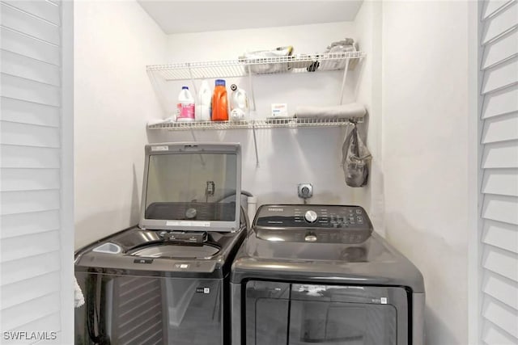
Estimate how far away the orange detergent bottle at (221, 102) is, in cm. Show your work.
Endpoints: (219, 79), (219, 121)
Actual size ≈ 30.7 cm
Size in the image = 121 - 79 = 42 px
Focal length ≈ 250 px
Depth = focal length × actual size / size in the image = 250 × 30.7 / 42 = 182.7 cm
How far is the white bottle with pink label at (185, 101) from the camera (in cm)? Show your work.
Endpoints: (186, 85), (186, 120)
Actual size ≈ 25.3 cm
Size in the image = 120 - 85 = 35 px
Depth = focal length × actual size / size in the image = 250 × 25.3 / 35 = 180.7 cm
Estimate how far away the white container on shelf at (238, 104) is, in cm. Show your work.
Endpoints: (235, 84), (235, 120)
Actual size ≈ 26.5 cm
Size in the image = 120 - 84 = 36 px
Depth = focal length × actual size / size in the image = 250 × 26.5 / 36 = 184.0 cm
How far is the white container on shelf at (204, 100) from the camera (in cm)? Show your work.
Endpoints: (204, 79), (202, 121)
Actual size ≈ 30.1 cm
Size in the image = √((204 - 202)² + (121 - 79)²) = 42 px
Depth = focal length × actual size / size in the image = 250 × 30.1 / 42 = 179.2 cm
